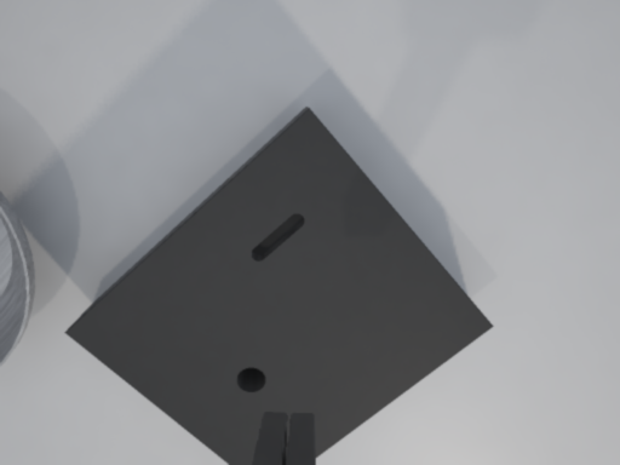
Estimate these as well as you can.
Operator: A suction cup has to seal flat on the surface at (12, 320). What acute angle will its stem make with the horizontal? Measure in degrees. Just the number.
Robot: 44
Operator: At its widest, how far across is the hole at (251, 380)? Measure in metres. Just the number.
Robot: 0.012
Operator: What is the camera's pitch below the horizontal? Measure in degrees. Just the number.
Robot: 73
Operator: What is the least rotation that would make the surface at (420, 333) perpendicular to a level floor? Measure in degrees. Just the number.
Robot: 90
